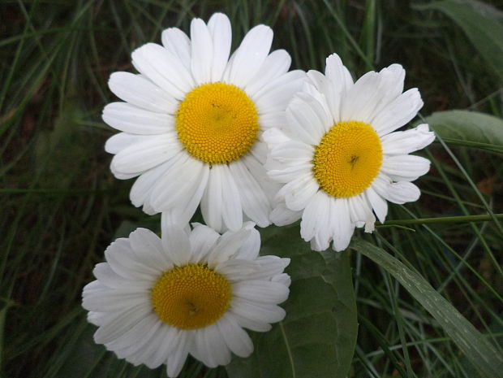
Relative to the camera, the white petal @ (136, 119) sits at a depth of 6.1 inches.
The z-distance from the camera to the yellow disc floret @ (217, 123) is 6.1 inches.
The yellow disc floret @ (217, 123) lies at a distance from the white petal @ (136, 119) of about 0.7 inches.
Relative to the camera, the white daisy @ (200, 123) sits at a depth of 6.1 inches.
